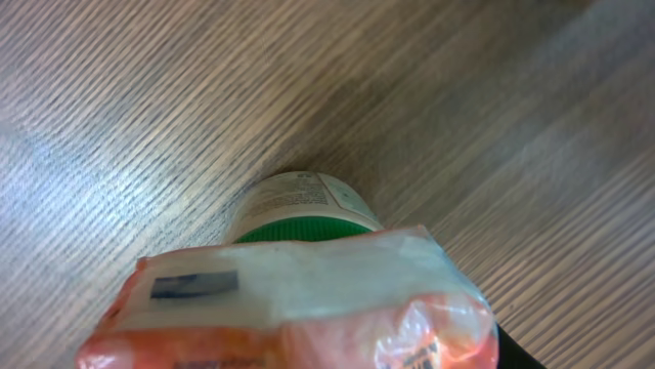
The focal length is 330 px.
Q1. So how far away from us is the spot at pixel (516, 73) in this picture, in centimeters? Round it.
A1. 15 cm.

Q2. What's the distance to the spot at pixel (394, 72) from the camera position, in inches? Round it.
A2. 6 in.

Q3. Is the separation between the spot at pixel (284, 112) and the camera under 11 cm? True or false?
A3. False.

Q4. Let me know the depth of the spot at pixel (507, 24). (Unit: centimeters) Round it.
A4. 14 cm.

